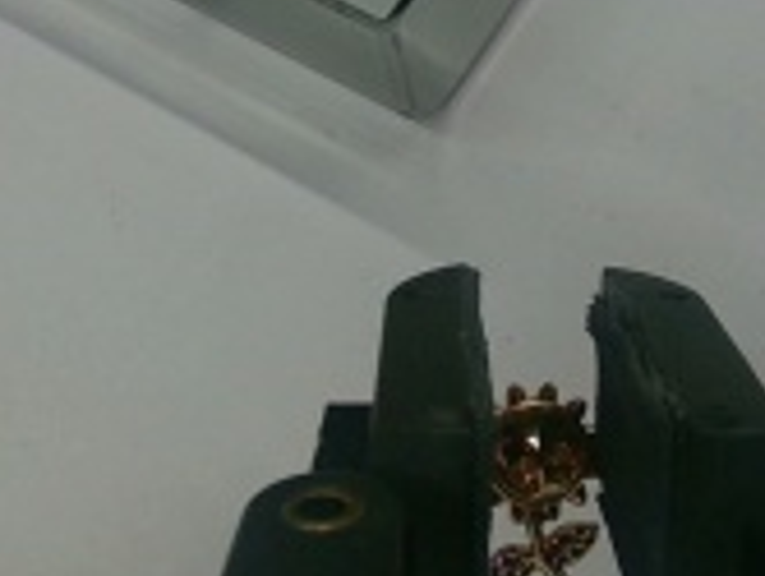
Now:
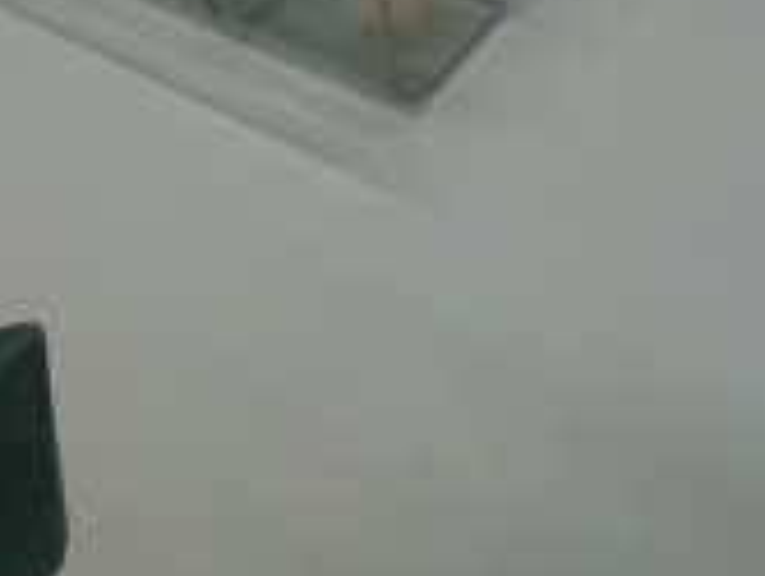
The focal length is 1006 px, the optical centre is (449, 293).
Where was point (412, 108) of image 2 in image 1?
[433, 119]
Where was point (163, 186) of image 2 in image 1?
[136, 238]
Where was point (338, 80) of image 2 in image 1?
[337, 79]
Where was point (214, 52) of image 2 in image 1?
[178, 32]
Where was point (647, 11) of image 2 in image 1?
out of view
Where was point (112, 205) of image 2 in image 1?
[78, 266]
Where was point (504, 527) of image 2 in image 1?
out of view
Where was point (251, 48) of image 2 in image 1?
[223, 25]
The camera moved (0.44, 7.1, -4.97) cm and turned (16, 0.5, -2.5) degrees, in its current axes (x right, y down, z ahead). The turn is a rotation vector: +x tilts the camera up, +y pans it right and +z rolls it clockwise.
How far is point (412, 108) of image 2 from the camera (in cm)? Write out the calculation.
Match in image 1: (433, 119)
Lens distortion: small
Corrected for the turn = (433, 119) rotated by (-16, -0.5, 2.5) degrees = (426, 401)
Disparity in y = 401 - 108 = 293 px
Pixels from centre = 401 - 293 = 108 px
Depth = (focal length · move down - pixels from centre · move ahead) / disparity = (1006 · 7.1 - 108 · (-4.97)) / 293 = (7142.6 - (-536.76)) / 293 = 7679.36 / 293 = 26.2 cm
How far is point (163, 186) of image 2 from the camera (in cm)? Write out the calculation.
Match in image 1: (136, 238)
Lens distortion: small
Corrected for the turn = (136, 238) rotated by (-16, -0.5, 2.5) degrees = (116, 509)
Disparity in y = 509 - 186 = 323 px
Pixels from centre = 509 - 293 = 216 px
Depth = (focal length · move down - pixels from centre · move ahead) / disparity = (1006 · 7.1 - 216 · (-4.97)) / 323 = (7142.6 - (-1073.52)) / 323 = 8216.12 / 323 = 25.4 cm
